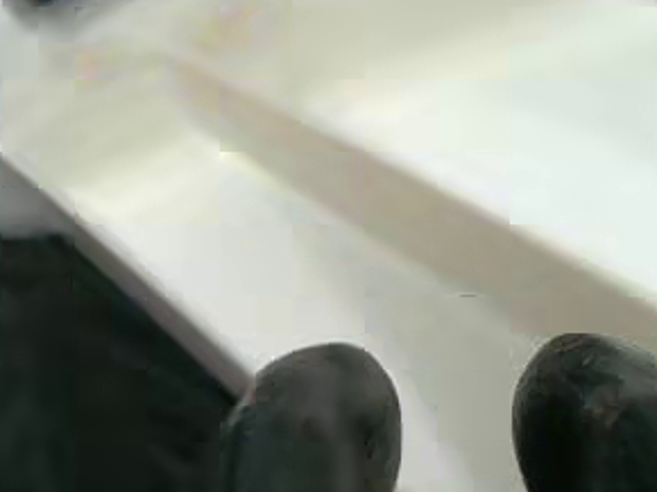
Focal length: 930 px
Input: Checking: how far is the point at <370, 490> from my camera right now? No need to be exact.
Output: about 8 cm
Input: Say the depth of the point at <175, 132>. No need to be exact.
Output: about 25 cm
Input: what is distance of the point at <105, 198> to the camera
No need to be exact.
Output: about 24 cm
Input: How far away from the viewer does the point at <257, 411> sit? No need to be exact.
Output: about 8 cm
